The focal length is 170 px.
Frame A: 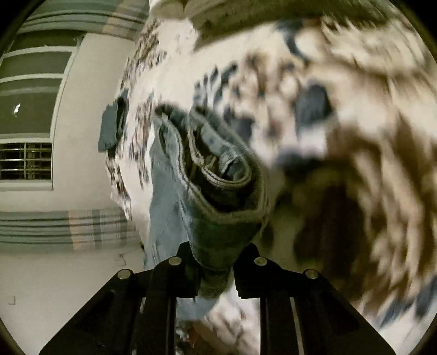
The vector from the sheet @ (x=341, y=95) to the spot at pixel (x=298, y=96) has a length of 4 centimeters.
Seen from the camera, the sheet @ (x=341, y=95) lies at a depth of 10 centimeters.
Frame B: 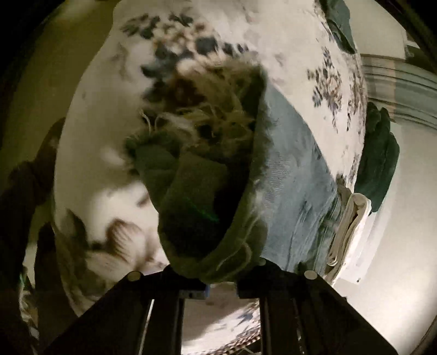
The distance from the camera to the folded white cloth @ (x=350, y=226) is 37 centimeters.
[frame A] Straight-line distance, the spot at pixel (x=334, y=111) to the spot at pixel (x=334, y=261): 13 centimeters.
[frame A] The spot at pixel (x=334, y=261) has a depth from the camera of 11 centimeters.
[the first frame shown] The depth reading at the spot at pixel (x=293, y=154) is 14 centimeters.
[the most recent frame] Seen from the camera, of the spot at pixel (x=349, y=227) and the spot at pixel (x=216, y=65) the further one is the spot at pixel (x=349, y=227).
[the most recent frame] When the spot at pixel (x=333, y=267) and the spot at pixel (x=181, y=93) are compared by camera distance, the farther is the spot at pixel (x=333, y=267).
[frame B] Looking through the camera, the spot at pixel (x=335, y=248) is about 38 centimeters away.
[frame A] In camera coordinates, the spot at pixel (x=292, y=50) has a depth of 12 centimeters.
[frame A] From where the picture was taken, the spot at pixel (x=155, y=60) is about 41 centimeters away.
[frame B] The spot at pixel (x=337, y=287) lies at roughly 122 centimeters from the camera.
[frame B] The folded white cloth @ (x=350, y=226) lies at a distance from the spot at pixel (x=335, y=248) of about 8 centimeters.
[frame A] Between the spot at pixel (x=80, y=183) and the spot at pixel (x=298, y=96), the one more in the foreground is the spot at pixel (x=298, y=96).
